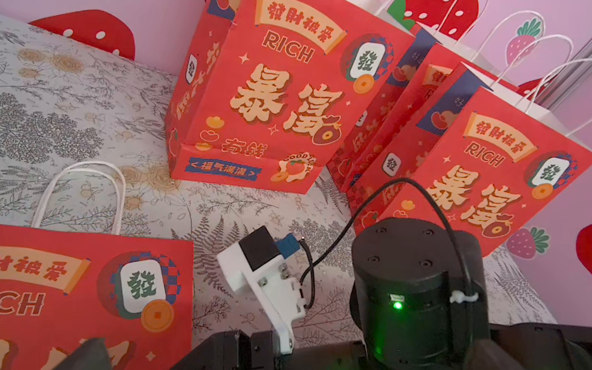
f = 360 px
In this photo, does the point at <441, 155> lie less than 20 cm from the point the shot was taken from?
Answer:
Nope.
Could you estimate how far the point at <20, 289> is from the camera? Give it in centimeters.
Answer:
29.4 cm.
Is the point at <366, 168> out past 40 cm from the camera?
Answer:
Yep.
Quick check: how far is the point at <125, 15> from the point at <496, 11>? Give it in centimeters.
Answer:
65.4 cm.
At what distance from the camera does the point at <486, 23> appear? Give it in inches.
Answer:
26.4 in.
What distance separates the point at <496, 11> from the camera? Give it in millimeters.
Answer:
654 mm.
